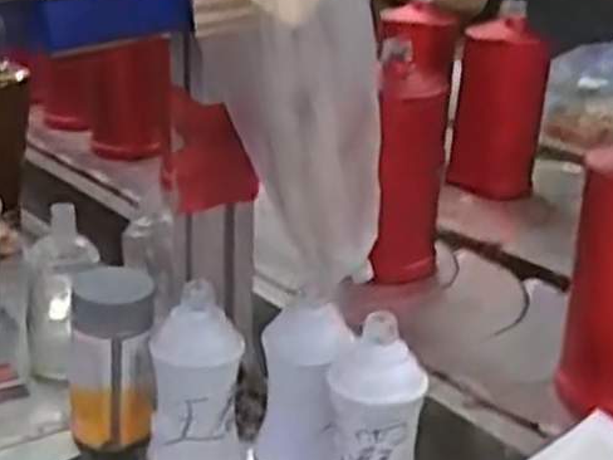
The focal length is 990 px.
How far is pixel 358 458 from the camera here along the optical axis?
56.2cm

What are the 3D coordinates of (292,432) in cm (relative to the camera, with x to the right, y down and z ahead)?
(-0.9, 12.4, 60.9)

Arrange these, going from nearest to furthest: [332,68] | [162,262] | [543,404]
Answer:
[332,68], [543,404], [162,262]

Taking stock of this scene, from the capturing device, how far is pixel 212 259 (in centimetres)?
65.7

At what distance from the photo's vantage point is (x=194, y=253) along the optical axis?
0.642 meters

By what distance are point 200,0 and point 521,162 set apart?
61.0cm

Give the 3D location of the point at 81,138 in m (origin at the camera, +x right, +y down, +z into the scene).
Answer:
(-0.275, -0.111, 1.196)

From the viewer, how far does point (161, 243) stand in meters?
0.744

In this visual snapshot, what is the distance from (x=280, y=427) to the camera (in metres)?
0.610

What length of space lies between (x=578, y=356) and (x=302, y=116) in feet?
0.855

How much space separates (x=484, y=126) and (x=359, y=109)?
0.546 metres

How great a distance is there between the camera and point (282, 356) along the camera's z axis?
604mm

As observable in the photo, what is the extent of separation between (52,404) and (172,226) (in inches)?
6.10

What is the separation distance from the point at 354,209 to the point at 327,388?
13.0 centimetres

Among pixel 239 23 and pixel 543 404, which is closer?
pixel 239 23

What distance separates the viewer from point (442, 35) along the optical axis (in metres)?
1.161

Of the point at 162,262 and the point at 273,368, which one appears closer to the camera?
the point at 273,368

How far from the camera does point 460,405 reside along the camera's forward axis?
641mm

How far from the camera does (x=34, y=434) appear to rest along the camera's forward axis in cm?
64.8

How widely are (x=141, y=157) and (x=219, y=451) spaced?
60.2cm

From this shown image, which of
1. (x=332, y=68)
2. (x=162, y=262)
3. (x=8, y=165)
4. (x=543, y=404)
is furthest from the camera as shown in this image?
(x=8, y=165)

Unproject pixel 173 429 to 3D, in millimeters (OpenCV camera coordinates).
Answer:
(-80, 120, 597)

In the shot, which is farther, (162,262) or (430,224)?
(430,224)
